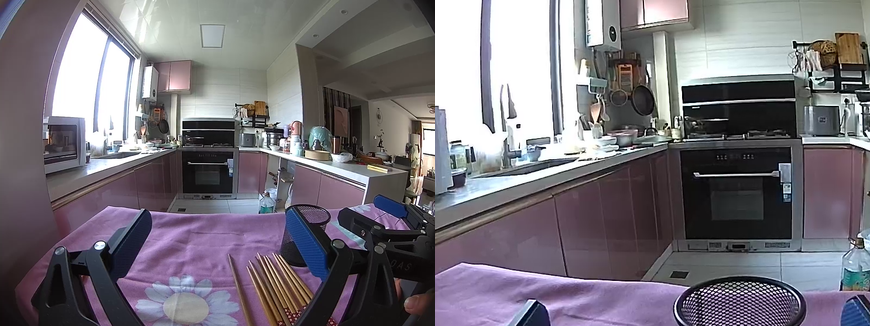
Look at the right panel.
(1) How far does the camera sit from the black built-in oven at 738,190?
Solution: 238.4 centimeters
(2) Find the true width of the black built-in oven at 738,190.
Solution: 74.1 centimeters
